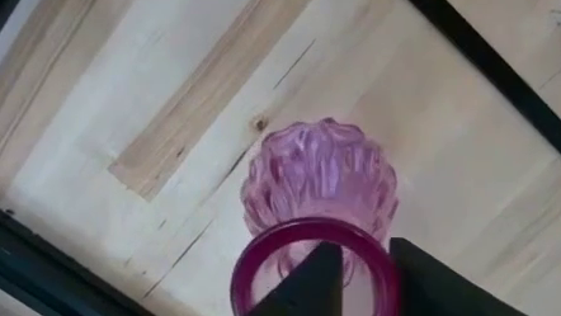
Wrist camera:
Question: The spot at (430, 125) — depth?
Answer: Approx. 184 millimetres.

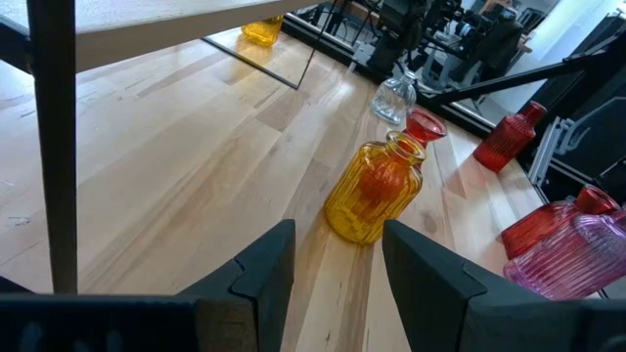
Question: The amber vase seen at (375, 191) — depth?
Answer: Approx. 252 millimetres.

